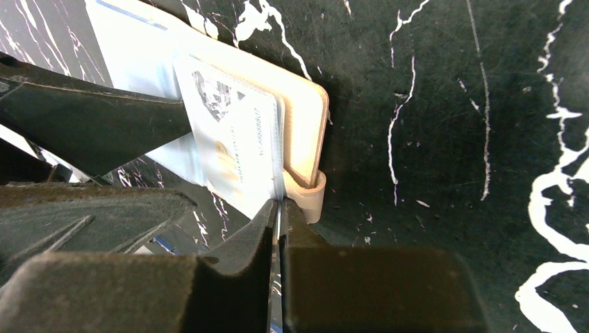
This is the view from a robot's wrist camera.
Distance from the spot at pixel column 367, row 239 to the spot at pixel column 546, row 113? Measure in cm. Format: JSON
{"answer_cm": 8.2}

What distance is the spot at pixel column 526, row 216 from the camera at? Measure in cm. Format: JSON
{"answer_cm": 8.6}

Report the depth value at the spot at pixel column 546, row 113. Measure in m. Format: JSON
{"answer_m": 0.070}

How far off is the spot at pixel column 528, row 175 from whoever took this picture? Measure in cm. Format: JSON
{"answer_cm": 8.0}

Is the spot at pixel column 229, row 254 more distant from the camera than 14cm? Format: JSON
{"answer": false}

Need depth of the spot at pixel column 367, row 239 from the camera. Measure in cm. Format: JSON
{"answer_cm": 13.4}

